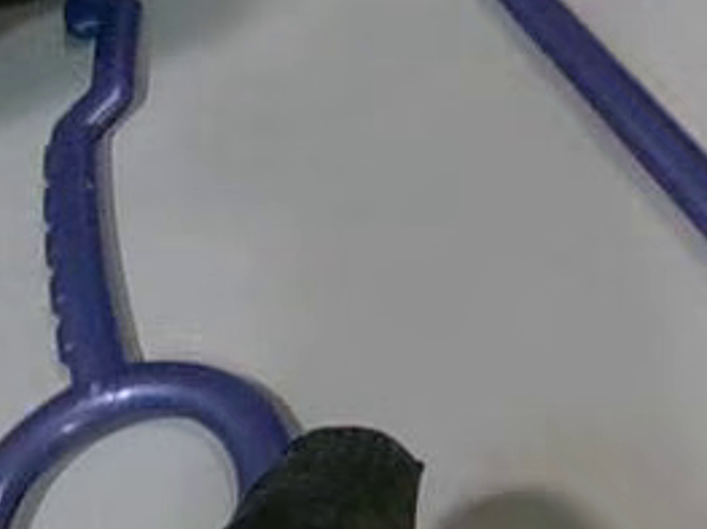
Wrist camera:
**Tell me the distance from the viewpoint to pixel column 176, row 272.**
About 16.1 cm

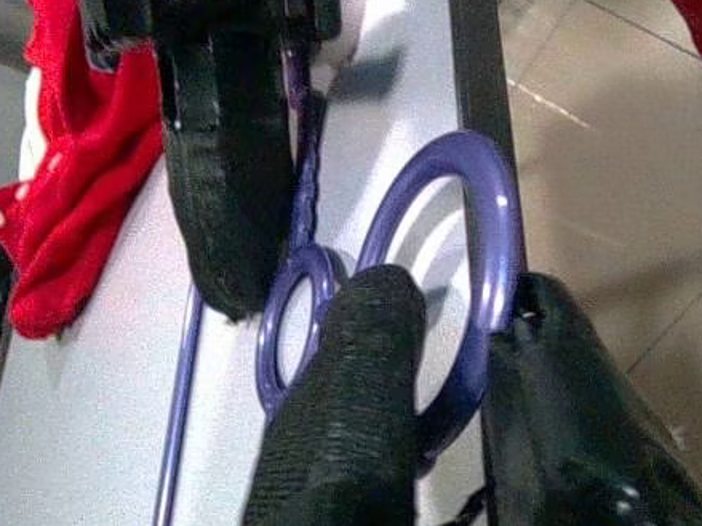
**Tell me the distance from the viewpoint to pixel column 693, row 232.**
About 85.8 cm

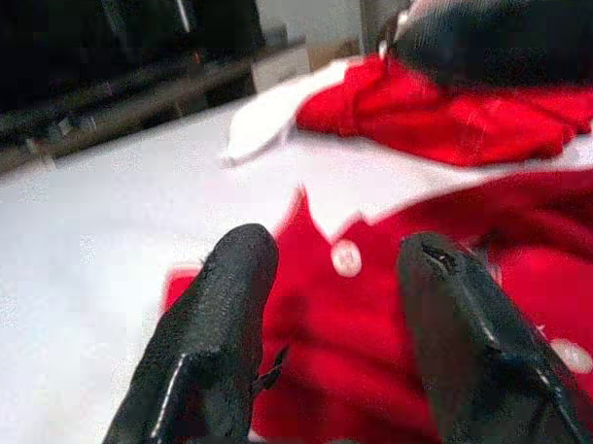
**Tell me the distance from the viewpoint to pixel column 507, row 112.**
About 33.1 cm

